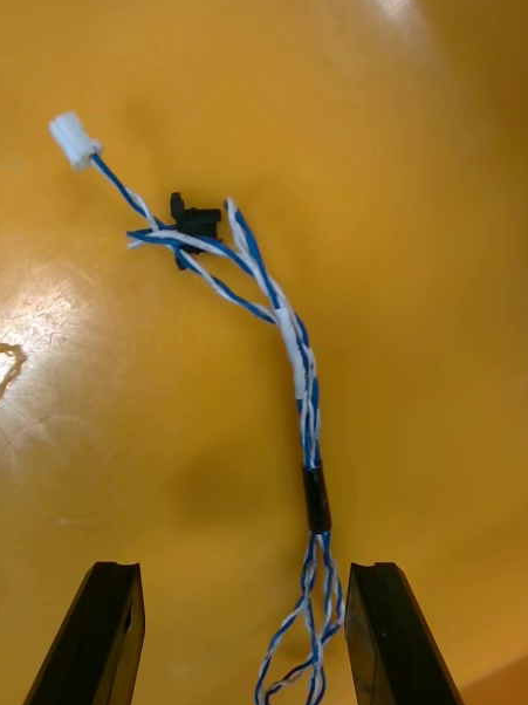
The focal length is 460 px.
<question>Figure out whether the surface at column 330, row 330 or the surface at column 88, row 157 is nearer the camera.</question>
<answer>The surface at column 88, row 157</answer>
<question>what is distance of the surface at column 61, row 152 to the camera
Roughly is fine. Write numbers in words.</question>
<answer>Nine centimetres</answer>
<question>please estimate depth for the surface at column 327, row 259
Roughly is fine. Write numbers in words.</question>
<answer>Ten centimetres</answer>
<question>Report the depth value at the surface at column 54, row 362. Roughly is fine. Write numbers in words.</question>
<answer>Eleven centimetres</answer>
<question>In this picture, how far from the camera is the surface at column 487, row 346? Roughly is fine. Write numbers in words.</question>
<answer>Eleven centimetres</answer>
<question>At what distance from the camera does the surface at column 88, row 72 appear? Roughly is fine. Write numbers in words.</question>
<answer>Nine centimetres</answer>
